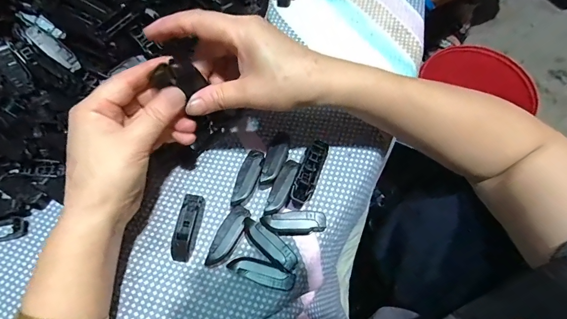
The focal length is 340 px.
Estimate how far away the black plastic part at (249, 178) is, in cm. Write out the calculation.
Opposite edges: (257, 150), (237, 205)
Real span ≈ 5.4 cm
Apparent span = √((257 - 237)² + (205 - 150)²) = 59 px
Depth = focal length × real span / apparent span = 340 × 5.4 / 59 = 31.1 cm
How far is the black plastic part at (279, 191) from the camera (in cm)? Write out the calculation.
Opposite edges: (292, 160), (272, 213)
Real span ≈ 5.1 cm
Apparent span = √((292 - 272)² + (213 - 160)²) = 57 px
Depth = focal length × real span / apparent span = 340 × 5.1 / 57 = 30.4 cm
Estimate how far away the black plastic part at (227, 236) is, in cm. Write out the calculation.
Opposite edges: (242, 206), (212, 266)
Real span ≈ 5.7 cm
Apparent span = √((242 - 212)² + (266 - 206)²) = 67 px
Depth = focal length × real span / apparent span = 340 × 5.7 / 67 = 28.9 cm
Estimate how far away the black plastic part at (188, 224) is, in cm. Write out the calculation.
Opposite edges: (197, 195), (177, 261)
Real span ≈ 6.0 cm
Apparent span = √((197 - 177)² + (261 - 195)²) = 69 px
Depth = focal length × real span / apparent span = 340 × 6.0 / 69 = 29.6 cm
